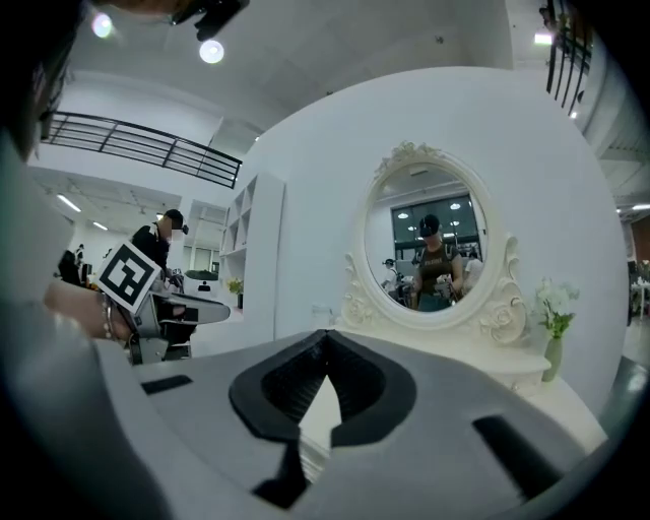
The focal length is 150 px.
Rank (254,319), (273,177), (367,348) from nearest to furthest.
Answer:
(367,348)
(254,319)
(273,177)

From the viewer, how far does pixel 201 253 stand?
379.4 cm

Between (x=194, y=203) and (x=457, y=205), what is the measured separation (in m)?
3.76

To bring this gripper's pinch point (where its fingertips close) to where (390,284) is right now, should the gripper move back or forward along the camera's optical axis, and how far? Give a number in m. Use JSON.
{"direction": "forward", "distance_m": 0.450}

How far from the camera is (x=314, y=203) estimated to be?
94.5 cm

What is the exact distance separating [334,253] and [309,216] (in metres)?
0.34

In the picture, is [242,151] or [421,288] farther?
[242,151]

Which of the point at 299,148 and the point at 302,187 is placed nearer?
the point at 302,187

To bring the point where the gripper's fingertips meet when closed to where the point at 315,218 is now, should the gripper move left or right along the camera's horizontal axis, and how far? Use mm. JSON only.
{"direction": "left", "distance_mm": 61}

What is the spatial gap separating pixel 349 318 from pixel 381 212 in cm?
47.0

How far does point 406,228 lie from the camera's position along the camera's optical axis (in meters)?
0.55

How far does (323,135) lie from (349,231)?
0.87 m

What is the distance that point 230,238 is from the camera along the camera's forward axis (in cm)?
151.7

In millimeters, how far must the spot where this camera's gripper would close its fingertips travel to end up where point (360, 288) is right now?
525

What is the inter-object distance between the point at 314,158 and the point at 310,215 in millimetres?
472

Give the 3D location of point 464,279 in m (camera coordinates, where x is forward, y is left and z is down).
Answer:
(0.390, -0.443, 0.079)

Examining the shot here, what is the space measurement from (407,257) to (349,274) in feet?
0.81

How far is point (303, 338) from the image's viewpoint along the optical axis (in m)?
0.09

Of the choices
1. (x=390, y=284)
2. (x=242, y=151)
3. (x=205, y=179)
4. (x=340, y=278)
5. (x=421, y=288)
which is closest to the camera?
(x=421, y=288)

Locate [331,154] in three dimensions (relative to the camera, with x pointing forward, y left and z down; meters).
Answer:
(0.902, -0.033, -0.660)

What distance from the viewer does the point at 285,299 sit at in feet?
3.31

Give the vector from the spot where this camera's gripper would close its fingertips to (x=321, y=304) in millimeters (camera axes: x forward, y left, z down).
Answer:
(681, 20, 207)

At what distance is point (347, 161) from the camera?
0.79 m

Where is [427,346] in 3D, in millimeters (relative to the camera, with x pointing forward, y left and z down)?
(378, -308, 281)

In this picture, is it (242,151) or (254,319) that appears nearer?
(254,319)

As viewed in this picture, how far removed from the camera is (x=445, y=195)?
455mm

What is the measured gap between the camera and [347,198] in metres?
0.76
